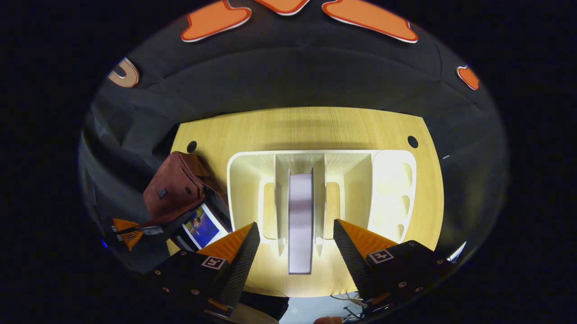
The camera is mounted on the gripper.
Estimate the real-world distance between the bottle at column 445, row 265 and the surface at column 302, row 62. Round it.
I can't see the bottle here.
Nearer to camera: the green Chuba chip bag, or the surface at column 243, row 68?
I can't see the green Chuba chip bag here.
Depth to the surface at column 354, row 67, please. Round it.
I'd estimate 8 inches.
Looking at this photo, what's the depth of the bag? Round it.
I'd estimate 13 inches.
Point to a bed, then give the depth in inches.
I can't answer that: there isn't a bed in the photo.
